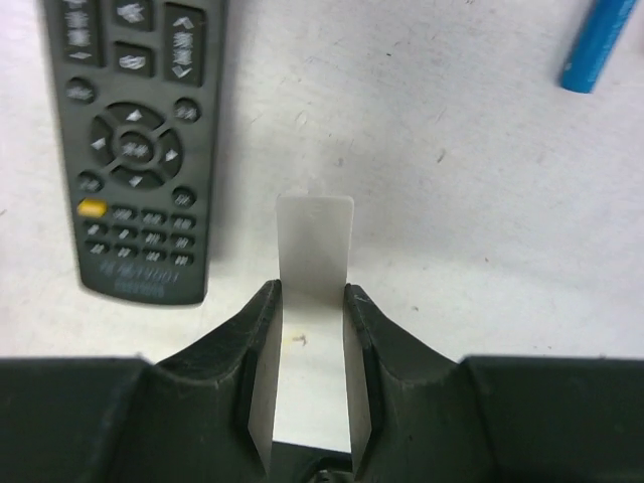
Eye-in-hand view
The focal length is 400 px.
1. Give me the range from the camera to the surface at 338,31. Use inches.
About 4.8 in.
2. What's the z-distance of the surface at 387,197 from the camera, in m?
About 0.158 m.
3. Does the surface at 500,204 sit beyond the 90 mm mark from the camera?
Yep.
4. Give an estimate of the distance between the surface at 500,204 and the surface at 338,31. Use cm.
About 9.3 cm.
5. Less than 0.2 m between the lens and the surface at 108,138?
Yep.
